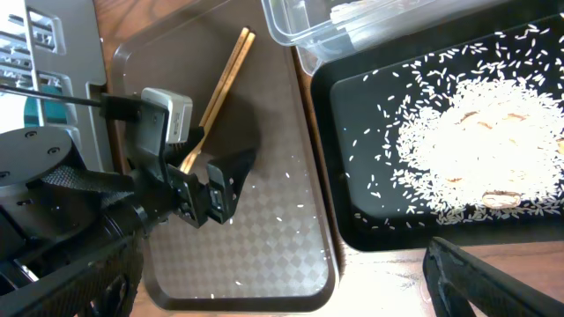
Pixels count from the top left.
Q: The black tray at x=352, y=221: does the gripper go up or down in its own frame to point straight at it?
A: down
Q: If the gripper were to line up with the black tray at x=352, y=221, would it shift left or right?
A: right
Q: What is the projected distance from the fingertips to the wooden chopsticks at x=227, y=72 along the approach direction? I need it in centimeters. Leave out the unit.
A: 30.8
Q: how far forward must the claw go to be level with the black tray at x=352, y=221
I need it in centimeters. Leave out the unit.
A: 18.4
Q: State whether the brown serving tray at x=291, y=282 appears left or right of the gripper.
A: right
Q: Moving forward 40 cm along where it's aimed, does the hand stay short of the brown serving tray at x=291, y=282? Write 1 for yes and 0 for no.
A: 0
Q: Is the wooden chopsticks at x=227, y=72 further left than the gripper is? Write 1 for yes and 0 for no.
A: 1
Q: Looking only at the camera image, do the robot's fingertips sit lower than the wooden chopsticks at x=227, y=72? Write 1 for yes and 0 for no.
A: 1
